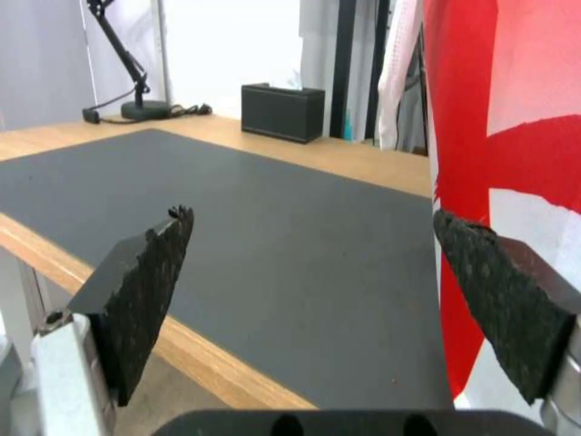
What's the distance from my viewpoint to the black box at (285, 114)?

29.8 in.

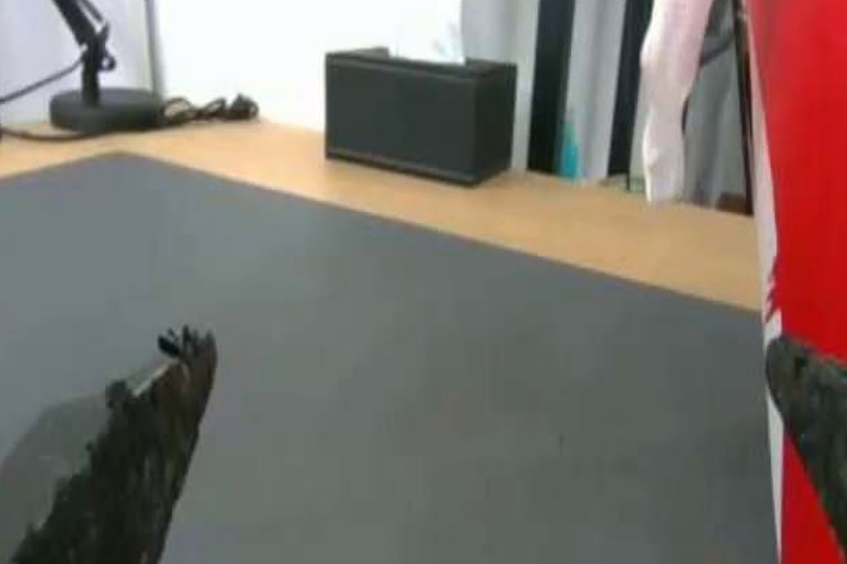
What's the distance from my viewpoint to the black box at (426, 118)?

29.8 in.

